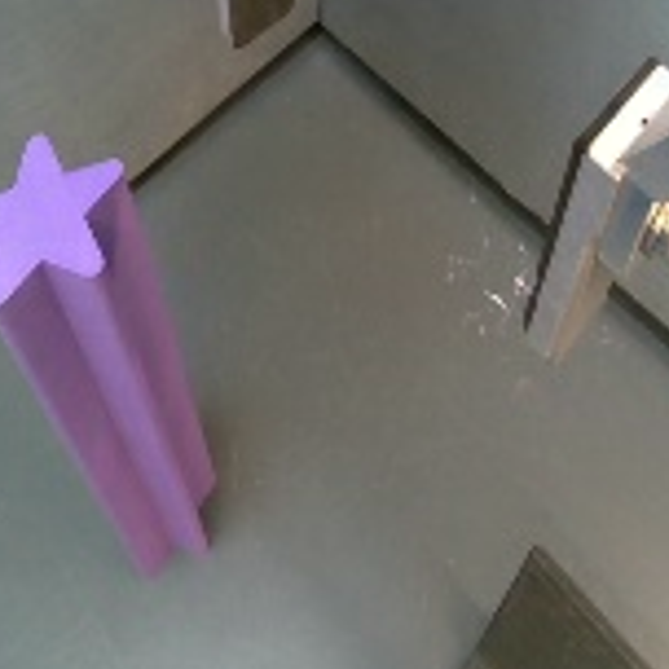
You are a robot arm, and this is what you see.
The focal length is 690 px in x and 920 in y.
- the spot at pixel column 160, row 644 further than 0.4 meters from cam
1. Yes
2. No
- 2. No
